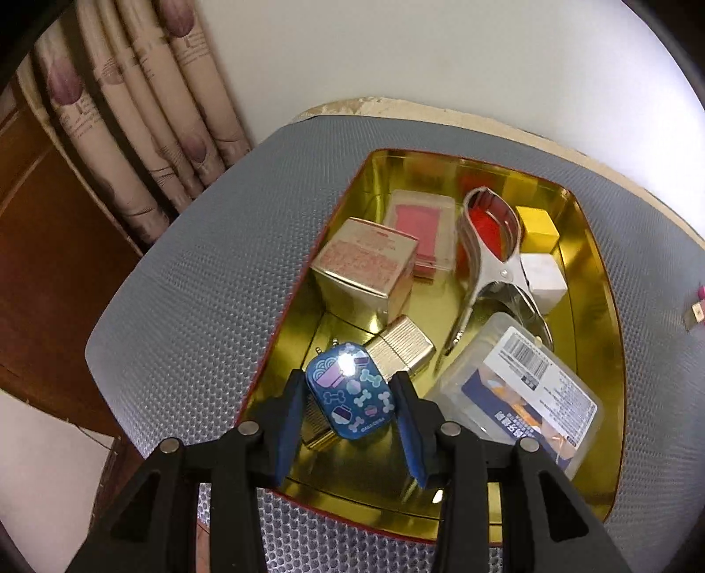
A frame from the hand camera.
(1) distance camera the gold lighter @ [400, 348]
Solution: 5 inches.
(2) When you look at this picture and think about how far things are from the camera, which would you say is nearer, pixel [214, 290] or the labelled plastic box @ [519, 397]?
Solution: The labelled plastic box @ [519, 397].
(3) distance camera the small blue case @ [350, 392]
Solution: 4 inches.
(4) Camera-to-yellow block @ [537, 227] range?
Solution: 6 inches.
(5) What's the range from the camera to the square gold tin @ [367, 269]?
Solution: 6 inches.
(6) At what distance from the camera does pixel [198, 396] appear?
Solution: 6 inches.
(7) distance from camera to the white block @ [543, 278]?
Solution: 5 inches.
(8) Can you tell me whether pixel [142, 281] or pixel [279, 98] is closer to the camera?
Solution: Pixel [142, 281].
